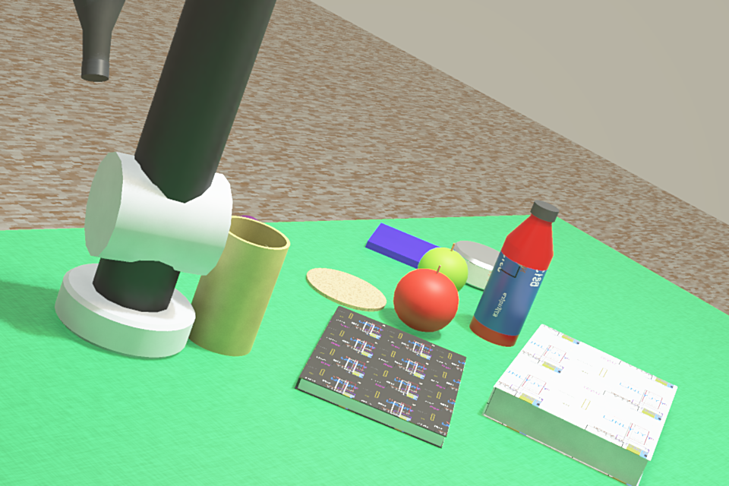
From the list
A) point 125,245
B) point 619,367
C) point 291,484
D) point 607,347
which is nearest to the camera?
point 291,484

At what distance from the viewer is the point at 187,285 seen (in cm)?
149.0

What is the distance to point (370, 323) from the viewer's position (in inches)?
60.58

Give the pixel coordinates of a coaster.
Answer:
(345, 289)

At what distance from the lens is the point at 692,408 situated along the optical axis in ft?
5.546

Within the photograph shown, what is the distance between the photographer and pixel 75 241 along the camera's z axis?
149.2cm

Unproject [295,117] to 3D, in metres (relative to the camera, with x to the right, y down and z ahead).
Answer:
(-0.247, -0.451, 5.228)

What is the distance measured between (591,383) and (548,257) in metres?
0.160

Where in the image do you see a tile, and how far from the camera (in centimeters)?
(399, 245), 182.9 centimeters

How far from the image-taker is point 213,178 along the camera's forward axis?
1290 mm

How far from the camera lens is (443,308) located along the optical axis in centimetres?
157.3

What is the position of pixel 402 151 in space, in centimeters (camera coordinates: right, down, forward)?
(13.7, -33.4, 531.9)

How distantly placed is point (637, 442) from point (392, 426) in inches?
10.26

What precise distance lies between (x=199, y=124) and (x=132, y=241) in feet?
0.385

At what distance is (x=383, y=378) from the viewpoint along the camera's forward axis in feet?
4.640

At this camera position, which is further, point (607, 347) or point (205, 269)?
point (607, 347)

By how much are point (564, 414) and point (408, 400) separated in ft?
0.544

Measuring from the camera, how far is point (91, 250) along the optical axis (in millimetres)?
1289

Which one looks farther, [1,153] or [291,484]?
[1,153]
